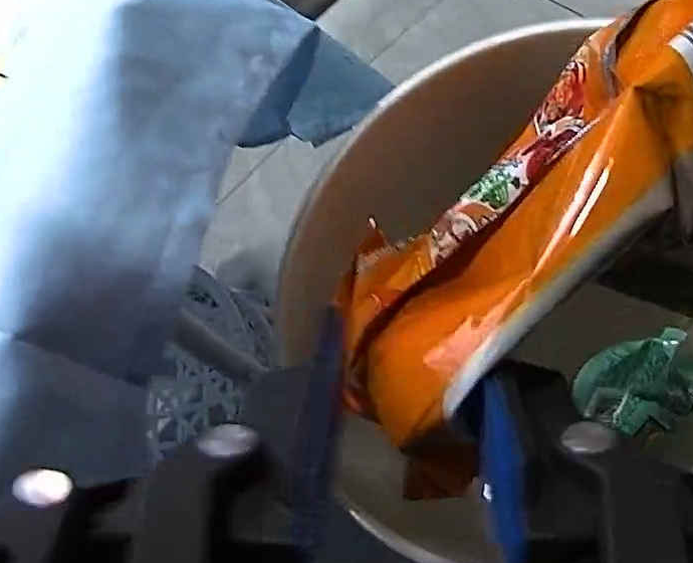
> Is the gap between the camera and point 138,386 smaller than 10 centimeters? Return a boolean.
False
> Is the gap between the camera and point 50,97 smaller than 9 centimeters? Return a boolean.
False
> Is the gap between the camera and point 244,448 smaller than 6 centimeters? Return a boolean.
False
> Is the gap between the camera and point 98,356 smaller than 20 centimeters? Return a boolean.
True
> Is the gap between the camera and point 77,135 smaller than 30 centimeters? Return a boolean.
True
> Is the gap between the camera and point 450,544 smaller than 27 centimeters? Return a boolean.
True
